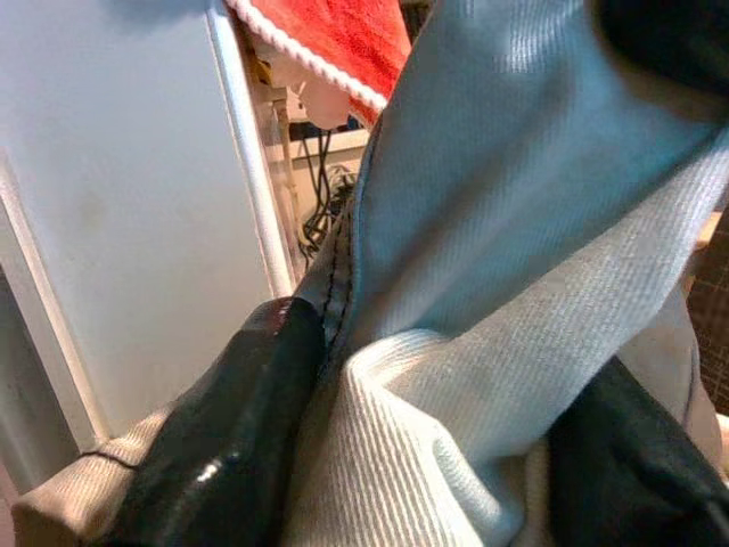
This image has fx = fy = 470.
depth reading for pixel [91, 517] - 6.2 cm
depth reading for pixel [650, 243] - 6.1 cm
depth reading for pixel [123, 27] - 25.1 cm
depth reading for pixel [697, 101] - 6.4 cm
depth reading for pixel [665, 33] - 6.2 cm
depth reading for pixel [519, 41] - 6.6 cm
depth at pixel [220, 286] - 30.1 cm
estimated 3D distance, pixel [697, 101] to pixel [519, 41] - 2.6 cm
